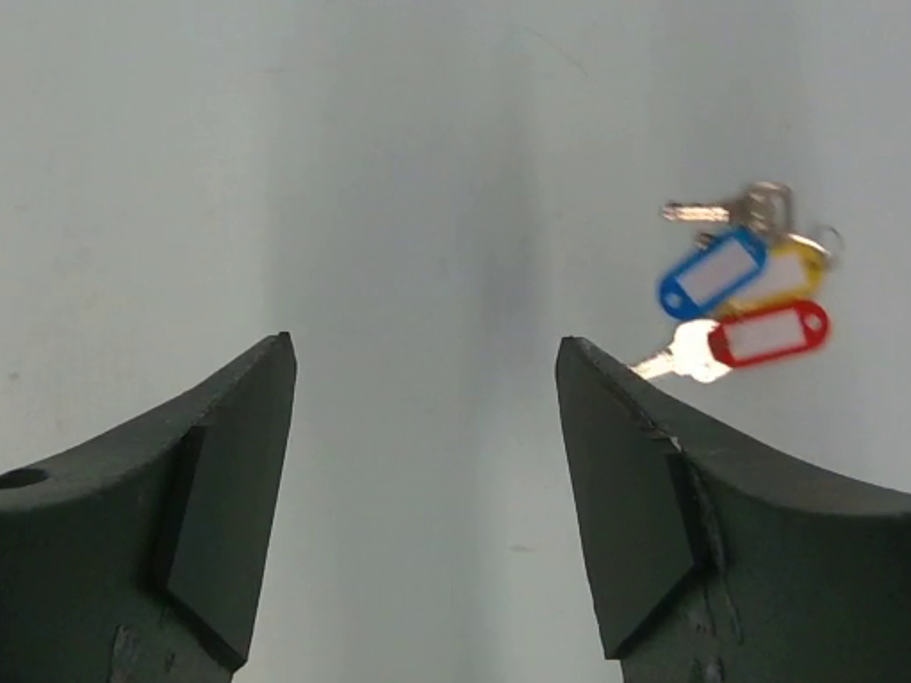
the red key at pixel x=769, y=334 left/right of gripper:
right
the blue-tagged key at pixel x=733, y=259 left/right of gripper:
right
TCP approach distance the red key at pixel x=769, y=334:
8.3 cm
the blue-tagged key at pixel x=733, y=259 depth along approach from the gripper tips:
10.9 cm
